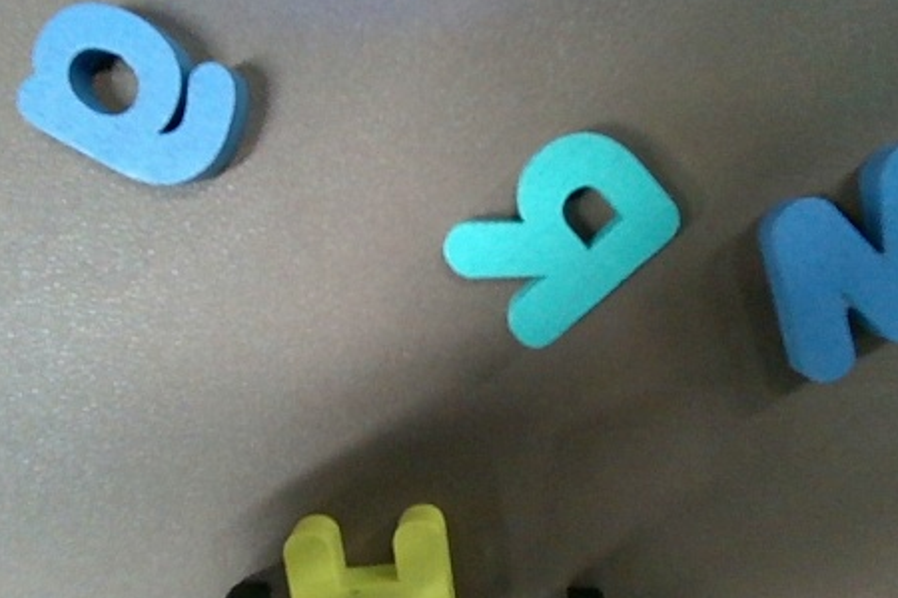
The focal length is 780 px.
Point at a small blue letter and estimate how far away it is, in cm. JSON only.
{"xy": [176, 134], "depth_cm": 12.2}
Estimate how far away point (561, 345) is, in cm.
13.5
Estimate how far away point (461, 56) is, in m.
0.12
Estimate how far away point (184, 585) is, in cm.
14.7
